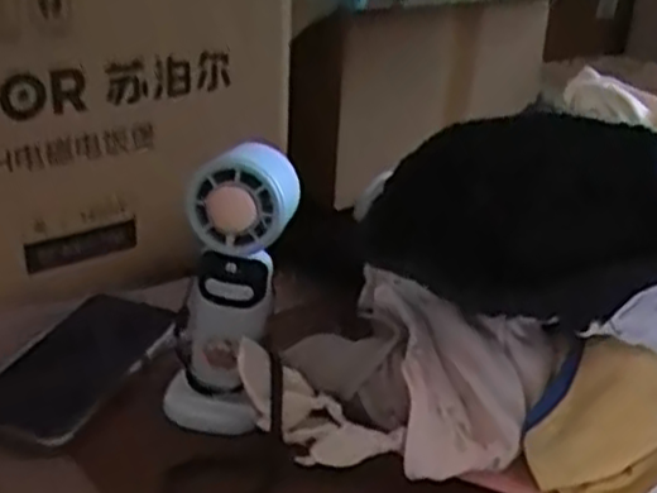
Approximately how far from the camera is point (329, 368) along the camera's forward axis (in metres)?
0.557

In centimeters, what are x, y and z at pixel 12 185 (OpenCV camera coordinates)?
(-25.4, -4.9, 73.5)

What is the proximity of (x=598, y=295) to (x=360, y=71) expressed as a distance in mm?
535

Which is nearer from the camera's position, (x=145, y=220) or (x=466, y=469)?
(x=466, y=469)

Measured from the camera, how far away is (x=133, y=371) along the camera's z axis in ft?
1.929

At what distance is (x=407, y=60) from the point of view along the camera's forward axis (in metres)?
0.991

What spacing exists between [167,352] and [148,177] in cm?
20.2

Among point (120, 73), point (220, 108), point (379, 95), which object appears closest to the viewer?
point (120, 73)

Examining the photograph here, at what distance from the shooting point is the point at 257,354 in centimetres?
53.9

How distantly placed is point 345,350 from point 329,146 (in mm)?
476

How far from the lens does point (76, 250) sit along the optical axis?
2.487 feet

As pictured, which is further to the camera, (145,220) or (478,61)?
(478,61)

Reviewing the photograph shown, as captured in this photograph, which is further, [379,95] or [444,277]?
[379,95]

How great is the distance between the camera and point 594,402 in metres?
0.522

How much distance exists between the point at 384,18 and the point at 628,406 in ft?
1.851

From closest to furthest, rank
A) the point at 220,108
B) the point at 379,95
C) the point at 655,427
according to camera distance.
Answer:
the point at 655,427
the point at 220,108
the point at 379,95

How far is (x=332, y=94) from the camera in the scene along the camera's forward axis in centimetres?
95.2

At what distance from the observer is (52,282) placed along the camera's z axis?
0.713m

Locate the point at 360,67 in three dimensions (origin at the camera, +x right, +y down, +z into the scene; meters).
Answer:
(0.034, -0.190, 0.956)

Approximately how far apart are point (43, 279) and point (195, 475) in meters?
0.284

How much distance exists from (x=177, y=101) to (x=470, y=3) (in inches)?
15.49

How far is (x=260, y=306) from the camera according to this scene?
1.845 ft

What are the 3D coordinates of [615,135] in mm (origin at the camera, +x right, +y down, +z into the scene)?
(152, -59, 470)
